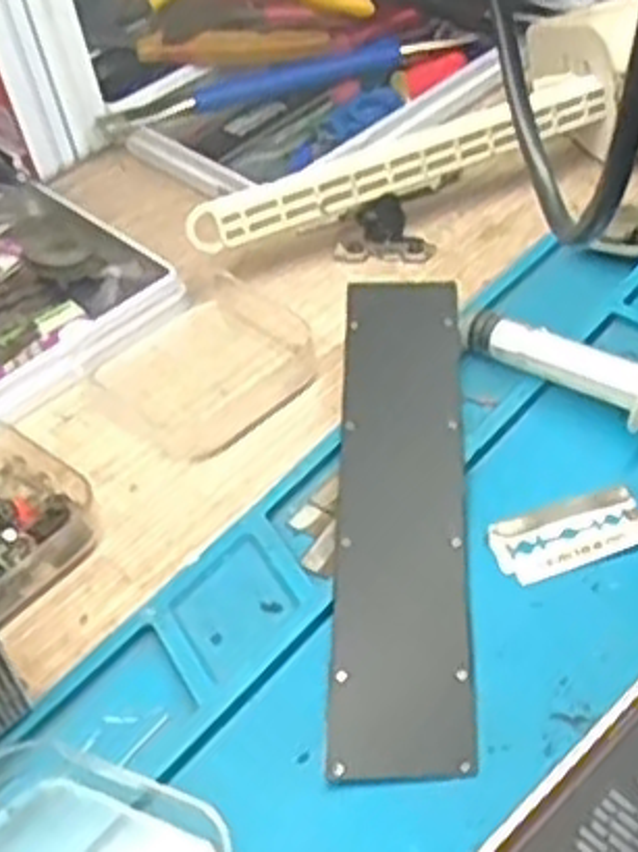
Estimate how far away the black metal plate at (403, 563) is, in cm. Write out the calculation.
Edge pixels: (403, 283), (400, 780)
Real size ≈ 13.9 cm
Size in pixels = √((403 - 400)² + (780 - 283)²) = 497 px
Focal length ≈ 1180 px
Distance = focal length × real size / size in pixels = 1180 × 13.9 / 497 = 33.0 cm
